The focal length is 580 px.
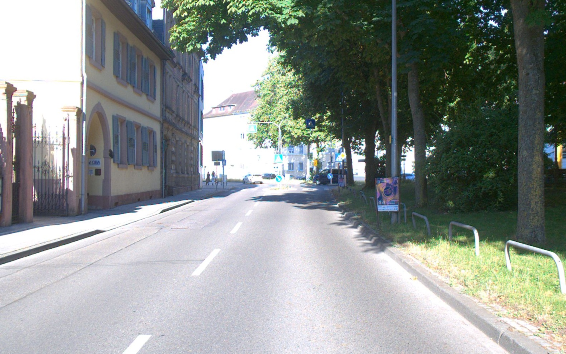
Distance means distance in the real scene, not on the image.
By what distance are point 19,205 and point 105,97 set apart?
8.19m

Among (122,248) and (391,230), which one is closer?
(122,248)

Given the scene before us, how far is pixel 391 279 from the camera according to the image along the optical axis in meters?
8.29

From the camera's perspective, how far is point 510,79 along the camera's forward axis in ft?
90.7

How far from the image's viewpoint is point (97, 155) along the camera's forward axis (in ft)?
78.0

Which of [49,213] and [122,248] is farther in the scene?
[49,213]

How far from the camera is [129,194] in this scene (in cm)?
2649

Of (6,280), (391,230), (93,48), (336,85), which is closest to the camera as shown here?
(6,280)

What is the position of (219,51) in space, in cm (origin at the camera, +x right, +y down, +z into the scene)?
(-235, -441, 2148)

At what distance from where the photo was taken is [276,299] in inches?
273

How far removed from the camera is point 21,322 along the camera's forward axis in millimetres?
6137

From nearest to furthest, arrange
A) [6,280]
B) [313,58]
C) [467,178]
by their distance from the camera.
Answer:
[6,280] → [467,178] → [313,58]

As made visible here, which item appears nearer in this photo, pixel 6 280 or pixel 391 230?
pixel 6 280

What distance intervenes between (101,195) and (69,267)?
14665 millimetres

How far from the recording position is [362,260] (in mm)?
10014

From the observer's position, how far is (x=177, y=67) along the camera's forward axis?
39461 millimetres

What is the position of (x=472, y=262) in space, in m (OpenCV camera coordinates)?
(2.83, 1.21, 8.49)

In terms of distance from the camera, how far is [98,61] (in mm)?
22106

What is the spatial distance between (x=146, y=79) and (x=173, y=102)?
7.51m

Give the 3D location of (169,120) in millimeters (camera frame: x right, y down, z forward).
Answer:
(-6712, -3157, 34370)

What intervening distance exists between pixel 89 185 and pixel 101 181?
1.67 feet

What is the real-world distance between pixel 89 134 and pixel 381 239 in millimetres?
12965

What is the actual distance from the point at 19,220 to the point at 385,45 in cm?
1246
